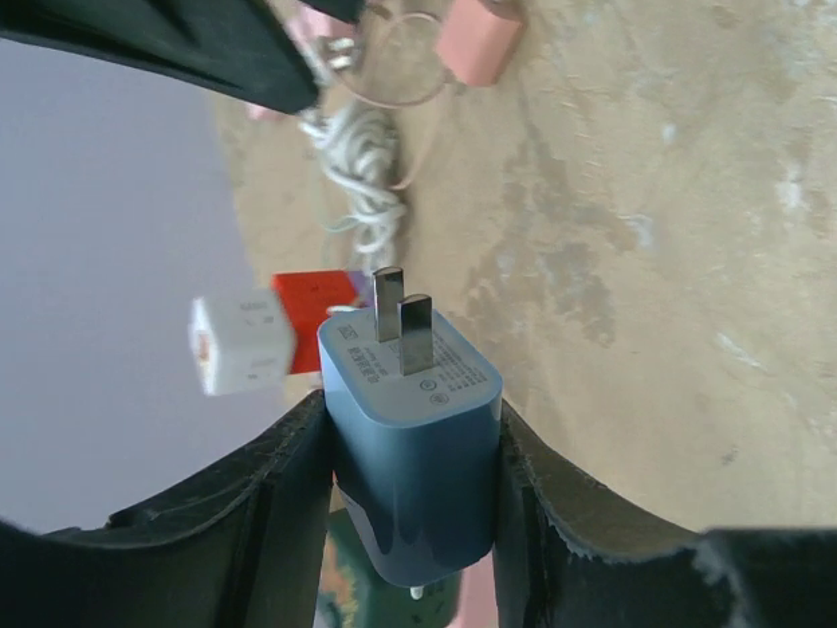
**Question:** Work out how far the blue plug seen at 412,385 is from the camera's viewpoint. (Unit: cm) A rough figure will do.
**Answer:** 10cm

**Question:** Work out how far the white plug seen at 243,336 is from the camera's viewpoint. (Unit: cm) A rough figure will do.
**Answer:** 39cm

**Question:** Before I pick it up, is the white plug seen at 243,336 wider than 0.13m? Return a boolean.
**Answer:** false

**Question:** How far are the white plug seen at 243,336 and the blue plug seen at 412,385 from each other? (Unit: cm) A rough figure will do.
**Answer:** 32cm

